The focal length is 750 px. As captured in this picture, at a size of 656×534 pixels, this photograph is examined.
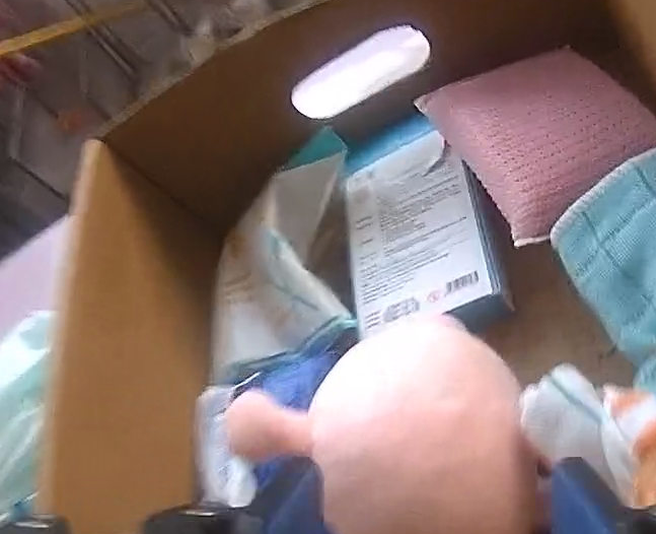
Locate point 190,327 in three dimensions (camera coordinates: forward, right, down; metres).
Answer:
(0.391, -0.073, 0.031)

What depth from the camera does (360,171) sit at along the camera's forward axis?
1.301 ft

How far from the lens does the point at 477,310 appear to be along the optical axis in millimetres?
324

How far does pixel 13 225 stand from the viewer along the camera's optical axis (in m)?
1.092

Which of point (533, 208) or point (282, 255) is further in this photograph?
point (282, 255)

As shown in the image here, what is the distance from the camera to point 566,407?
22.5 centimetres

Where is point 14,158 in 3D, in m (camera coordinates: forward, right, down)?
(1.547, -0.691, -0.238)

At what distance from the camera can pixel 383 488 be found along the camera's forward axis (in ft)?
0.767

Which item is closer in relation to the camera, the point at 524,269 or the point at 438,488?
the point at 438,488

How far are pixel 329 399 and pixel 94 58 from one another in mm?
1528

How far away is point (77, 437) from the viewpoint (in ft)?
0.962

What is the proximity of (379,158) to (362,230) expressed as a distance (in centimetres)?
4.4

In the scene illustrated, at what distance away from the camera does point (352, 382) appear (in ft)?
0.830

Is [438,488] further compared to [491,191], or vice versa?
[491,191]

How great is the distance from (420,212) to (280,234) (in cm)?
7.0

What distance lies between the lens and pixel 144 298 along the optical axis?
1.220 feet

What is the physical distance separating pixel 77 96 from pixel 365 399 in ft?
5.130

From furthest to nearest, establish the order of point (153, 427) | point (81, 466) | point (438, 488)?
point (153, 427) > point (81, 466) > point (438, 488)

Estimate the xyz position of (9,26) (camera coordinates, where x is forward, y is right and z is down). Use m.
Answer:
(1.589, -0.753, -0.554)

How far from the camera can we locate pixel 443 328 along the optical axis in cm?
26.5

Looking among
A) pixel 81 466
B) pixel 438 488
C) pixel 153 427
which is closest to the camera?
pixel 438 488

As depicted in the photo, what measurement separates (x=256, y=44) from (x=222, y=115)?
4.6 centimetres

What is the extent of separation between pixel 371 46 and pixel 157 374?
19.8cm
